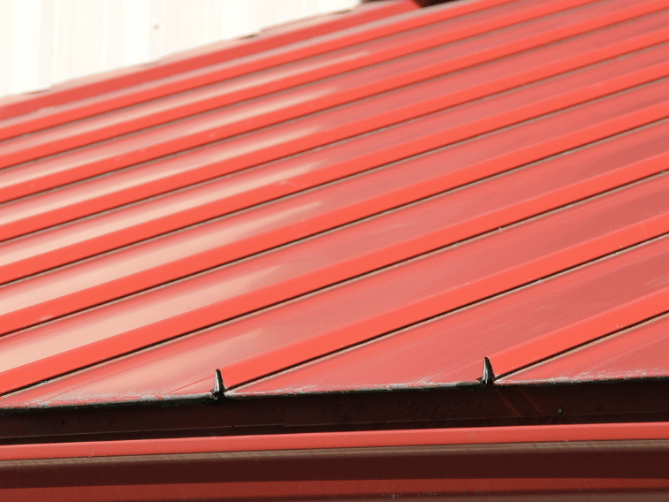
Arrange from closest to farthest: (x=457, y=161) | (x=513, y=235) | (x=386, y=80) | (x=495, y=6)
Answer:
(x=513, y=235) < (x=457, y=161) < (x=386, y=80) < (x=495, y=6)

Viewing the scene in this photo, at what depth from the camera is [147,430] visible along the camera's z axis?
4.88m

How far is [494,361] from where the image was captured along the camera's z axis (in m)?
4.43

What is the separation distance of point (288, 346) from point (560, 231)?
1.06 metres

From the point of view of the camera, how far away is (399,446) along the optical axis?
4.38 meters

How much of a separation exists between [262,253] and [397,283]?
813 mm

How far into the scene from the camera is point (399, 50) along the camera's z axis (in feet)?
32.1

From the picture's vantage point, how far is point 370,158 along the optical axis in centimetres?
759

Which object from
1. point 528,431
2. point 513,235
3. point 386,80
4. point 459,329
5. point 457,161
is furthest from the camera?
point 386,80

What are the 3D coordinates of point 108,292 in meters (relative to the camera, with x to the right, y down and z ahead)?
(-0.49, 0.09, 6.20)

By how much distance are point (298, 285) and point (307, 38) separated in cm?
471

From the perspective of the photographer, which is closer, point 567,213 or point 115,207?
point 567,213

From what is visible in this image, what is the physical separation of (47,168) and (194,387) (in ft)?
11.6

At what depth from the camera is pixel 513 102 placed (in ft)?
27.3

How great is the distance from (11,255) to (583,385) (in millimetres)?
2938

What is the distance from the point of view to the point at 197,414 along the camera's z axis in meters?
4.82

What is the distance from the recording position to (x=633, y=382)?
13.7 ft

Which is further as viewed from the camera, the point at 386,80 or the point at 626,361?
the point at 386,80

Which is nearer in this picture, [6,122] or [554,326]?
[554,326]

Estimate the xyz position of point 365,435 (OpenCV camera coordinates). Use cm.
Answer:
(5, 29, 444)

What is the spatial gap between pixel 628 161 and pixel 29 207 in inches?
69.3

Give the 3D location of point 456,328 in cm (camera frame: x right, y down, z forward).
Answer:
(22, 14, 508)

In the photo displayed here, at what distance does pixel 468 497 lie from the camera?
14.3 ft
